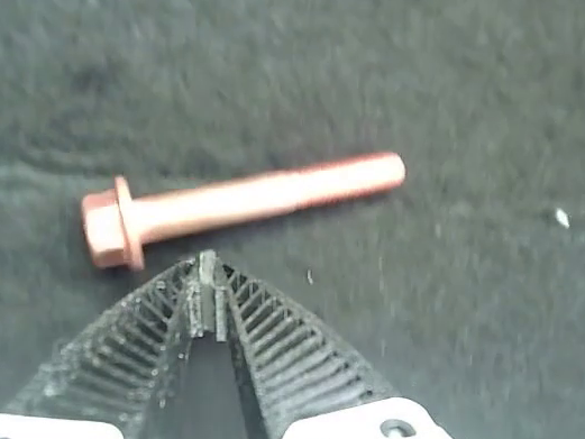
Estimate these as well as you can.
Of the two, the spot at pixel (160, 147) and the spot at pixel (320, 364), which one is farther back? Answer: the spot at pixel (160, 147)
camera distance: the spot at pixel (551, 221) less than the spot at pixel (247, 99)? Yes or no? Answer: no
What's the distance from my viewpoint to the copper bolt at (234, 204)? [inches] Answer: 4.6 inches
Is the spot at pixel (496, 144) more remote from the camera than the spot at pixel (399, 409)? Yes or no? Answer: yes
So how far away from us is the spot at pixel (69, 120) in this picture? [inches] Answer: 4.2 inches
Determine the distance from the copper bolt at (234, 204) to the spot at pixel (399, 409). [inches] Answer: 2.2 inches
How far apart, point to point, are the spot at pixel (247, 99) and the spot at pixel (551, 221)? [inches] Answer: 3.6 inches
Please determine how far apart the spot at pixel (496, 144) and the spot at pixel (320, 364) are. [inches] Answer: 3.3 inches
